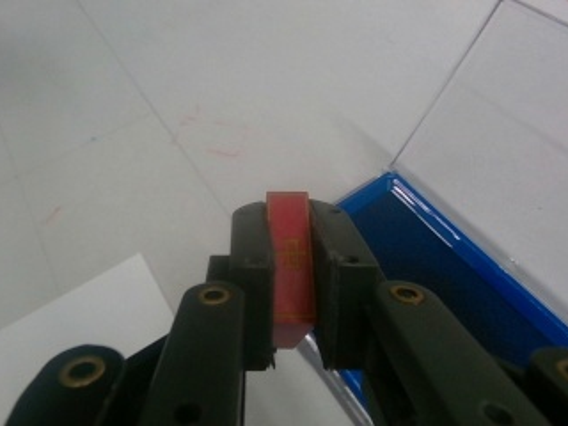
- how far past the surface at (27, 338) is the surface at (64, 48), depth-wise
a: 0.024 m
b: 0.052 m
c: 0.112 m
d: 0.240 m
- c: 0.112 m
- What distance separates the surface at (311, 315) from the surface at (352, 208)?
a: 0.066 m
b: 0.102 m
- b: 0.102 m
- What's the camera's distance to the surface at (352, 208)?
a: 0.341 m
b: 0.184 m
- b: 0.184 m
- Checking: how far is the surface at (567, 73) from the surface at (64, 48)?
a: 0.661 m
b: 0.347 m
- b: 0.347 m
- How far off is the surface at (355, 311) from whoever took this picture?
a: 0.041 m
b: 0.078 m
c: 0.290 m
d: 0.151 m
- b: 0.078 m
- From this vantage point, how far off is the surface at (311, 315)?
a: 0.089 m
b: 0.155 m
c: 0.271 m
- a: 0.089 m
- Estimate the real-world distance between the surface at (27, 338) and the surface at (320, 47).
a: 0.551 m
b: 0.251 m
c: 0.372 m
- b: 0.251 m
